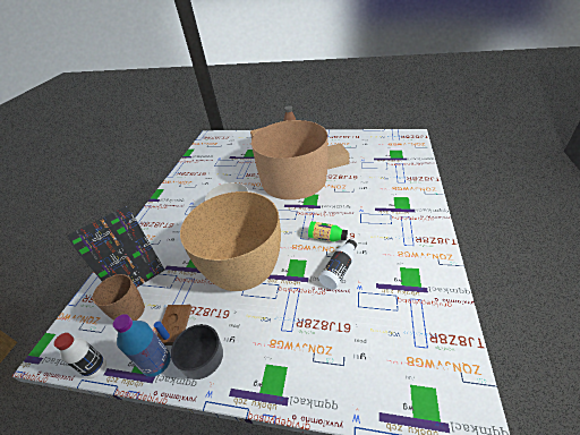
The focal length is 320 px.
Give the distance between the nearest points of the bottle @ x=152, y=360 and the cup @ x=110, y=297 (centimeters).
9.3cm

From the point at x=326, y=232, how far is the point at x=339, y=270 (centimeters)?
13.6cm

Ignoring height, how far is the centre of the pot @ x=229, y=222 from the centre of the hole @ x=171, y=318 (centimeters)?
22.4cm

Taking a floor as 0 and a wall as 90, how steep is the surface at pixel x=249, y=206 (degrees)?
85°

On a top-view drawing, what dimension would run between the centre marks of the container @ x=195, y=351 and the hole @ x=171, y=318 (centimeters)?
12.3cm

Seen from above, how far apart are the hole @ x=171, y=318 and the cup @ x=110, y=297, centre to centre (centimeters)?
12.6cm

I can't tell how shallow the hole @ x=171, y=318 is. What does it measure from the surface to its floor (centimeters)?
0.8cm

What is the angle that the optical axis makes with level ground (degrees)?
42°

